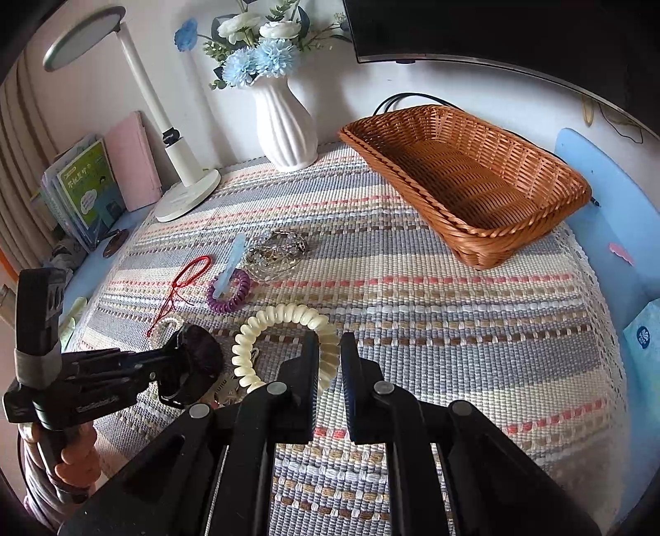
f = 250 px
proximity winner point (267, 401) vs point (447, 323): point (267, 401)
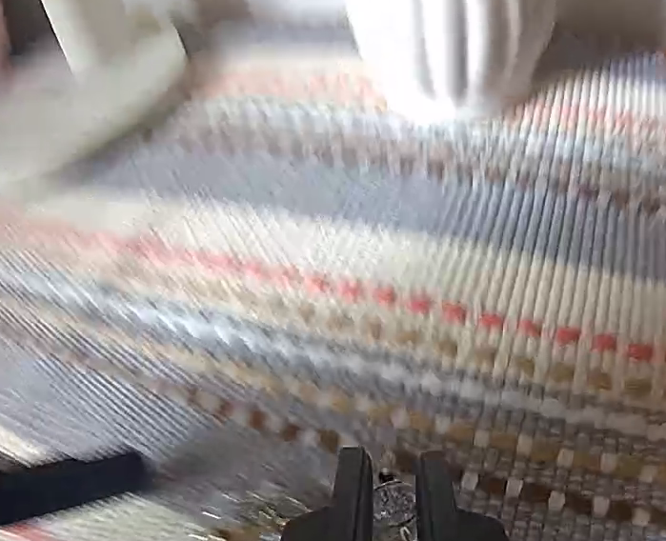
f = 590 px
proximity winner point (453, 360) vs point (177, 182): point (453, 360)
